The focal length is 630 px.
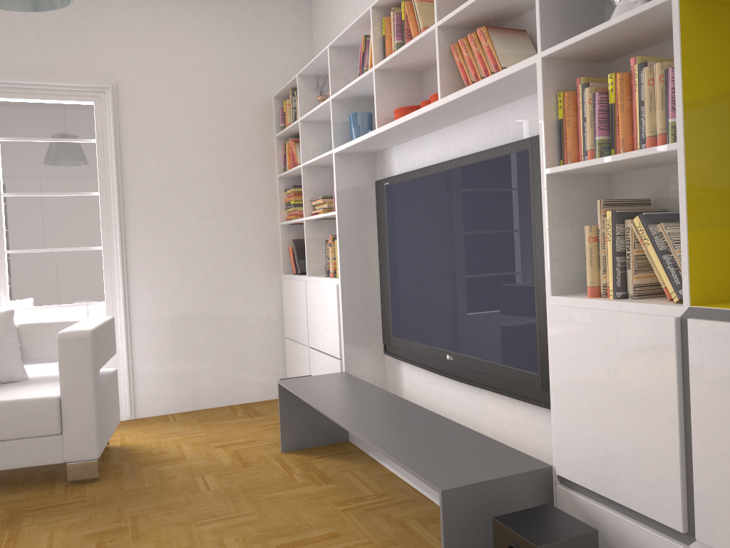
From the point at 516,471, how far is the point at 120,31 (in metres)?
4.25

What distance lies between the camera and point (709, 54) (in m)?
1.65

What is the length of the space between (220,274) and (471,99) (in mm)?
2966

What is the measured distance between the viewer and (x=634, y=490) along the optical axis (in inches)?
71.1

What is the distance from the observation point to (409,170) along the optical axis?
3634mm

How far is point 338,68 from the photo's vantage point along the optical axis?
13.0ft

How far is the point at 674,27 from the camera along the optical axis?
63.9 inches

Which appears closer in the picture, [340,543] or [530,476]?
[530,476]

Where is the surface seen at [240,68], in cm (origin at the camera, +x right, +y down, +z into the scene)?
(-100, -155, 507)

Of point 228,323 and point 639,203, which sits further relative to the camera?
point 228,323

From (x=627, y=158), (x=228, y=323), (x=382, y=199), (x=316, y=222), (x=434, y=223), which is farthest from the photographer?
(x=228, y=323)

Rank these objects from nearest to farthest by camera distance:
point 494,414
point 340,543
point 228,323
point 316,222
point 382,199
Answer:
point 340,543
point 494,414
point 382,199
point 316,222
point 228,323

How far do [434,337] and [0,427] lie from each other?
232cm

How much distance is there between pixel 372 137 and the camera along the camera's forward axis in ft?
11.3

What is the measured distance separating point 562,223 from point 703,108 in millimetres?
605

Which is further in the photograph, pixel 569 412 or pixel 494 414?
pixel 494 414

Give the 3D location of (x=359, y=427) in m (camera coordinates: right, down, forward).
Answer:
(-0.02, 0.72, 2.73)

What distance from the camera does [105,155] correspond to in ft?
15.4

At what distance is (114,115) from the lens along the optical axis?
4.69 metres

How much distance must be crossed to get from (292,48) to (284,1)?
1.26ft

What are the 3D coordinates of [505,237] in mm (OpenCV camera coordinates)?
(597, -96, 2679)

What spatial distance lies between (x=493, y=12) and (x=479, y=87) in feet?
1.23

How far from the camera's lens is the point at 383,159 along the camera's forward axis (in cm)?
394
